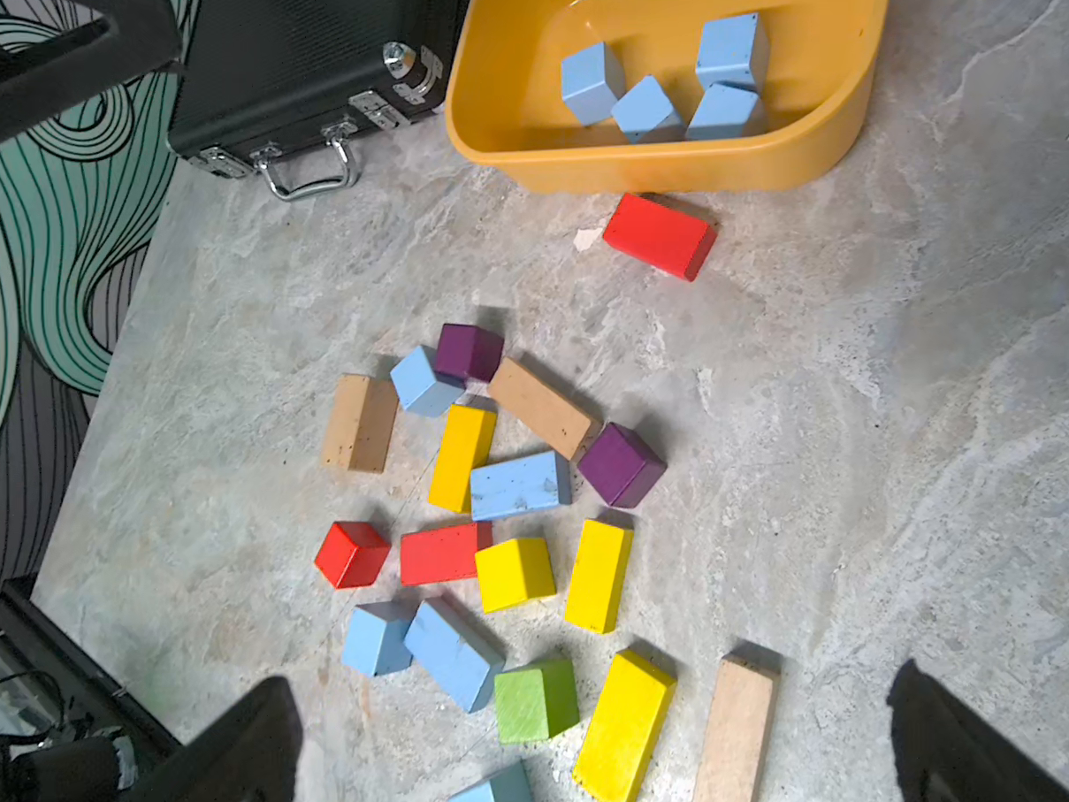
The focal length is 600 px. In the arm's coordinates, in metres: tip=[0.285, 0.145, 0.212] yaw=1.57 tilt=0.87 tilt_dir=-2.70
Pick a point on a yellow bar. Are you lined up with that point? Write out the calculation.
Yellow bar: at (468, 436)
Spot straight below the gripper: (787, 618)
Offset right in the picture ≈ -0.178 m
Offset up in the picture ≈ 0.091 m
Picture right, in the arm's axes = (cos(yaw), sin(yaw)) = (cos(1.57), sin(1.57)) = (0.001, 1.000)
Picture up, in the arm's axes = (-sin(yaw), cos(yaw)) = (-1.000, 0.001)
Move = offset right × picture right + offset up × picture up = -0.178 × (0.001, 1.000) + 0.091 × (-1.000, 0.001) = (-0.091, -0.178) m
Goal = tip + move = (0.285, 0.145) + (-0.091, -0.178) = (0.194, -0.033) m
Length of the move = √((-0.091)² + (-0.178)²) = 0.200 m
Lined up (within 0.02 m)? 0.200 ≥ 0.02, so no
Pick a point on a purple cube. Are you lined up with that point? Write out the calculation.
Purple cube: at (621, 466)
Spot straight below the gripper: (787, 618)
Offset right in the picture ≈ -0.070 m
Offset up in the picture ≈ 0.066 m
Picture right, in the arm's axes = (cos(yaw), sin(yaw)) = (cos(1.57), sin(1.57)) = (0.001, 1.000)
Picture up, in the arm's axes = (-sin(yaw), cos(yaw)) = (-1.000, 0.001)
Move = offset right × picture right + offset up × picture up = -0.070 × (0.001, 1.000) + 0.066 × (-1.000, 0.001) = (-0.066, -0.070) m
Goal = tip + move = (0.285, 0.145) + (-0.066, -0.070) = (0.219, 0.075) m
Length of the move = √((-0.066)² + (-0.070)²) = 0.096 m
Lined up (within 0.02 m)? 0.096 ≥ 0.02, so no
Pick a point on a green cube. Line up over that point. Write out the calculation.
Green cube: at (532, 691)
Spot straight below the gripper: (787, 618)
Offset right in the picture ≈ -0.121 m
Offset up in the picture ≈ -0.036 m
Picture right, in the arm's axes = (cos(yaw), sin(yaw)) = (cos(1.57), sin(1.57)) = (0.001, 1.000)
Picture up, in the arm's axes = (-sin(yaw), cos(yaw)) = (-1.000, 0.001)
Move = offset right × picture right + offset up × picture up = -0.121 × (0.001, 1.000) + (-0.036) × (-1.000, 0.001) = (0.036, -0.121) m
Goal = tip + move = (0.285, 0.145) + (0.036, -0.121) = (0.321, 0.024) m
Length of the move = √(0.036² + (-0.121)²) = 0.126 m
Lined up already (within 0.02 m)? 0.126 ≥ 0.02, so no
